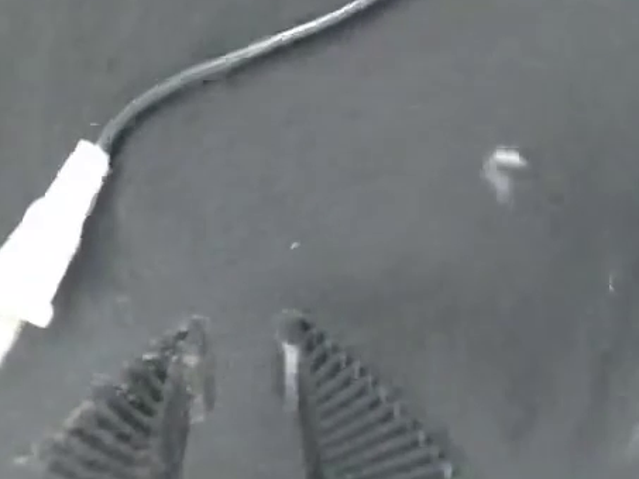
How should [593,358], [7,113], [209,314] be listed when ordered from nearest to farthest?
[7,113] < [209,314] < [593,358]

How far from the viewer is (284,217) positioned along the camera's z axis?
155 mm

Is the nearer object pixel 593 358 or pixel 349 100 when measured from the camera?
pixel 349 100

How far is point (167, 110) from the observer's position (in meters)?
0.142

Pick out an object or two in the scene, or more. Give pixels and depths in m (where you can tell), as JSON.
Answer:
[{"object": "white connector", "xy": [31, 268], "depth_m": 0.143}, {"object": "dark wire", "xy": [285, 37]}]

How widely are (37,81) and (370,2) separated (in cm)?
7.6

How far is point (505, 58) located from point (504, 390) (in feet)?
0.292

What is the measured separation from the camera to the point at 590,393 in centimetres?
19.0

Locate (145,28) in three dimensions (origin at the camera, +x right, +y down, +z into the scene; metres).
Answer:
(-0.038, -0.046, 0.137)

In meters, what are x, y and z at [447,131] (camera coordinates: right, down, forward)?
(0.031, -0.026, 0.159)

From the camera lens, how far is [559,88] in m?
0.163

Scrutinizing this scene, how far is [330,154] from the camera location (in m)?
0.154

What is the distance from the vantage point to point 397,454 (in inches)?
3.60

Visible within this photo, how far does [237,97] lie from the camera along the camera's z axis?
0.477 ft

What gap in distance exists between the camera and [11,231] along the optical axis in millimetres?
141

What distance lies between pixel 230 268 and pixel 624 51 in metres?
0.109

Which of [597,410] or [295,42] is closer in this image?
[295,42]

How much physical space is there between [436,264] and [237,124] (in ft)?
0.205
